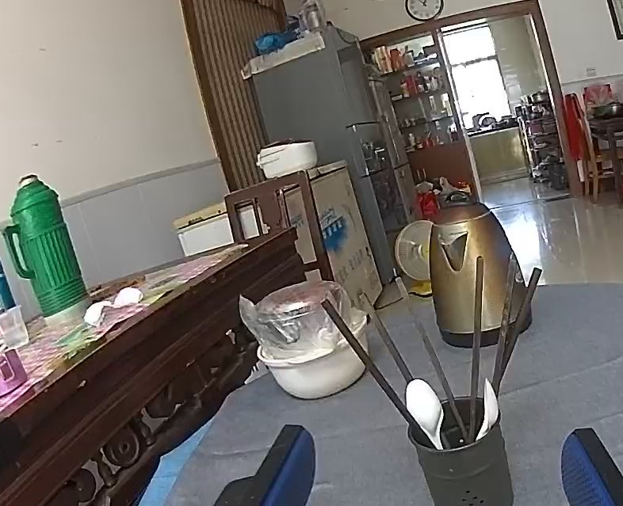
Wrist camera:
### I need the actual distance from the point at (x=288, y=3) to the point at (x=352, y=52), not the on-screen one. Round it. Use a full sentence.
The direct distance between the point at (x=288, y=3) and the point at (x=352, y=52) works out to 1.1m.

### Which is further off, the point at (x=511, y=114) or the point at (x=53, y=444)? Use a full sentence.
Seen from the camera, of the point at (x=511, y=114) and the point at (x=53, y=444) the further one is the point at (x=511, y=114).

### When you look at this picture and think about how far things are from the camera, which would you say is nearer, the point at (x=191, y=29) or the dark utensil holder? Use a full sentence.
Looking at the point at (x=191, y=29) and the dark utensil holder, the camera sits closer to the dark utensil holder.

